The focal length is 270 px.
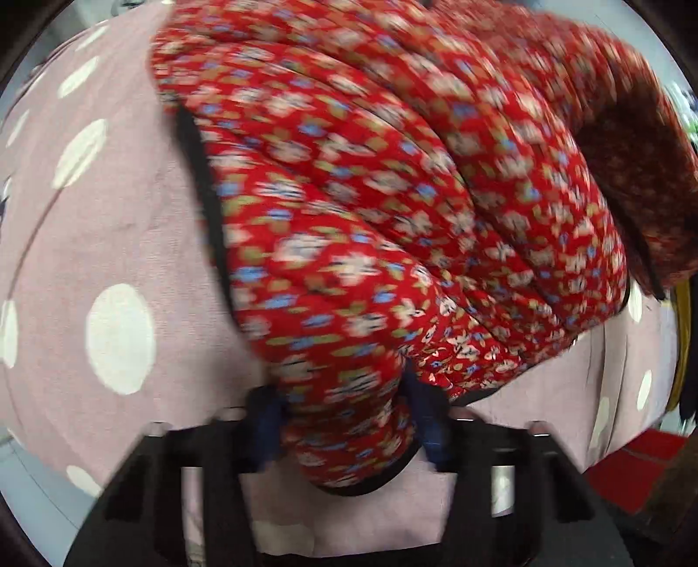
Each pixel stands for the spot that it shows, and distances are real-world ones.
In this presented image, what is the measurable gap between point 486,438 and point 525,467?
1.5cm

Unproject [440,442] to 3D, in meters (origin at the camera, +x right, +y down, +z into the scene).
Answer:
(0.025, 0.040, 0.064)

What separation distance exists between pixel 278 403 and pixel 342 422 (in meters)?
0.03

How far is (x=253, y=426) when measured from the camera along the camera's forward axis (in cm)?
7.1

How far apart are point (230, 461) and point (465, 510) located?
5.4 cm

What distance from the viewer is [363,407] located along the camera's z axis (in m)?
0.09

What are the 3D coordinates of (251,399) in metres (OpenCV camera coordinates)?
(-0.034, 0.035, 0.085)

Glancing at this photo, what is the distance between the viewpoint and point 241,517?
3.7cm

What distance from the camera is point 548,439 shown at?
0.05 metres

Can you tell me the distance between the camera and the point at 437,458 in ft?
0.21

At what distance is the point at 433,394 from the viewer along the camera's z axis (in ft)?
0.29

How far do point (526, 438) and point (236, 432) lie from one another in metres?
0.08

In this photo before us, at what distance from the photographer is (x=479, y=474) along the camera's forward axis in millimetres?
47

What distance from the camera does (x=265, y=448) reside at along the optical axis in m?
0.07

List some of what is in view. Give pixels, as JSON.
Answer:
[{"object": "red floral jacket", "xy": [392, 196]}, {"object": "pink cloth", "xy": [109, 217]}]
